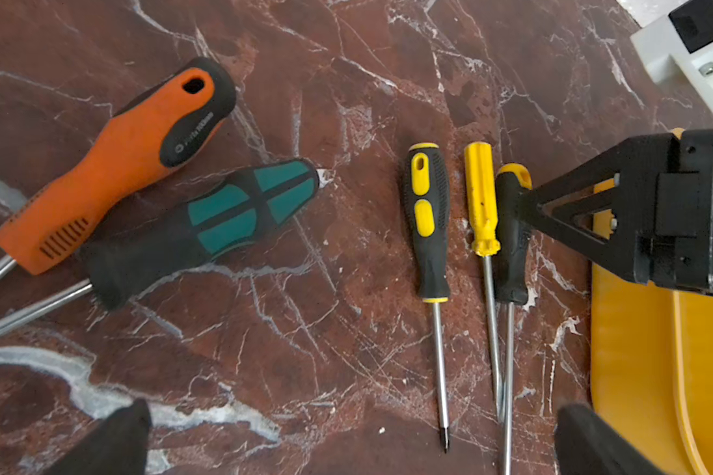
Which vertical rule-of-thirds line is the orange-and-black handle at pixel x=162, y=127 nearer to: left or right? Answer: Left
Left or right: which direction should I push the orange-and-black handle to close its gap with the photo's centre line? Answer: Right
